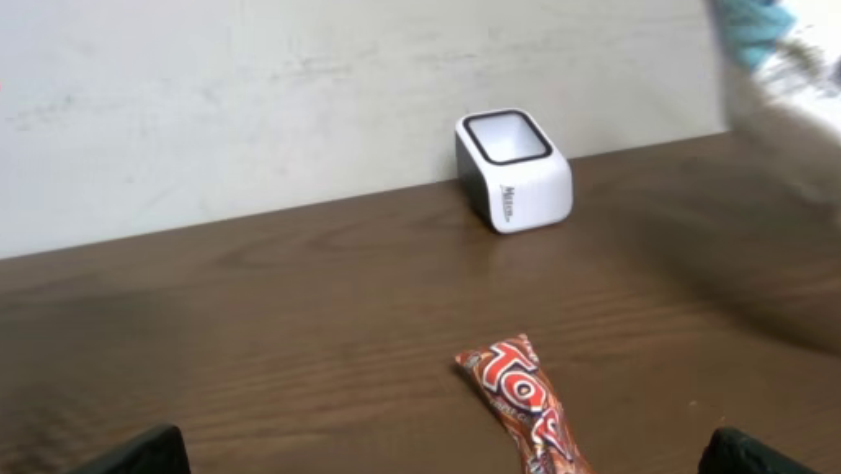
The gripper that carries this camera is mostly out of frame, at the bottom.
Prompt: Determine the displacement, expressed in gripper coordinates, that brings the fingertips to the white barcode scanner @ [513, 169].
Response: Right 68 millimetres, then down 62 millimetres, then forward 416 millimetres.

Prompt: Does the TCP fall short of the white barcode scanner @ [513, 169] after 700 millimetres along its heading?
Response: No.

